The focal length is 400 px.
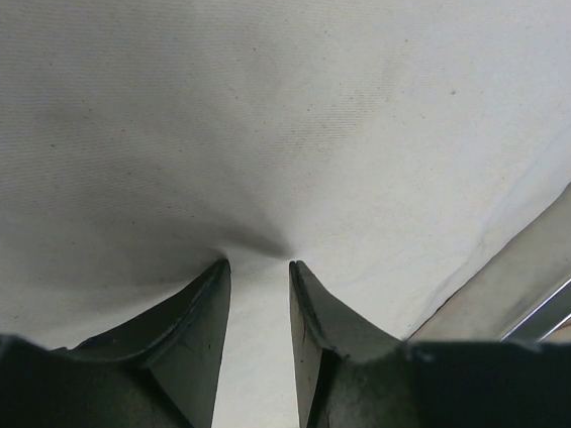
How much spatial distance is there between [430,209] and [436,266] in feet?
0.21

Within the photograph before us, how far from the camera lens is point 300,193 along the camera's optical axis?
14.6 centimetres

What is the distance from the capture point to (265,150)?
126mm

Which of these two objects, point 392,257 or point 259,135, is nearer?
point 259,135

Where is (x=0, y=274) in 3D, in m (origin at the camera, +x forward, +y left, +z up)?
(0.104, 0.077, -0.016)

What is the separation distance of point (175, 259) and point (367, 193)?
0.272ft

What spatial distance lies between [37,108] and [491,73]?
6.31 inches

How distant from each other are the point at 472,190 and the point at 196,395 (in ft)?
0.60

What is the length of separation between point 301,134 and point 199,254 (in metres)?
0.05

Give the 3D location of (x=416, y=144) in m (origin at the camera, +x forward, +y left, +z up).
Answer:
(0.165, -0.054, 0.029)

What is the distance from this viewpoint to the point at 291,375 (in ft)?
0.80

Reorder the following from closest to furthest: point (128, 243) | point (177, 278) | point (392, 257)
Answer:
point (128, 243) → point (177, 278) → point (392, 257)

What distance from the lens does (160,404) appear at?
59 millimetres

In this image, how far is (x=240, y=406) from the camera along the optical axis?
236mm

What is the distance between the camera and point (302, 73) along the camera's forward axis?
11.7 centimetres

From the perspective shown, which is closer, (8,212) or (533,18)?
(8,212)

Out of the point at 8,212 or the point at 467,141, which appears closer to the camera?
the point at 8,212

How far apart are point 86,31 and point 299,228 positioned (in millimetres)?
100

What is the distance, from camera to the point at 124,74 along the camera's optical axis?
9.3 centimetres

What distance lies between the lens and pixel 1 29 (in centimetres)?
7.7

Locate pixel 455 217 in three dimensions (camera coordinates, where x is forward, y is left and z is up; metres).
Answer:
(0.222, -0.094, -0.002)

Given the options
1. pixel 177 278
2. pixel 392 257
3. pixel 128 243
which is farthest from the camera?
pixel 392 257

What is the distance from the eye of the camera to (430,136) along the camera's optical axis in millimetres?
166
